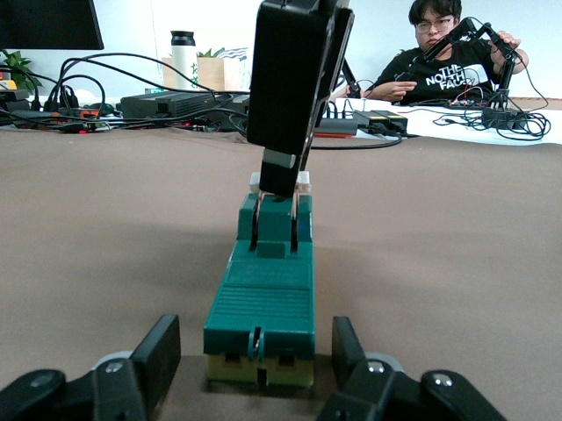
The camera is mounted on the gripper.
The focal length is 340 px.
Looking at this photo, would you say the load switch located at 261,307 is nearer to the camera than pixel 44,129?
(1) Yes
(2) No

1

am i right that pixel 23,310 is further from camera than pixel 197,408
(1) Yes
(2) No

1

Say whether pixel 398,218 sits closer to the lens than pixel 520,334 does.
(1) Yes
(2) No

2

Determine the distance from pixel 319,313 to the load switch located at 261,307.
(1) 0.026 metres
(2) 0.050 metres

2

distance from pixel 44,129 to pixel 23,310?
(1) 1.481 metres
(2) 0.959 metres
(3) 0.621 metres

3

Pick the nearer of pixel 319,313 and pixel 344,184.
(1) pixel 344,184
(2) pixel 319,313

2

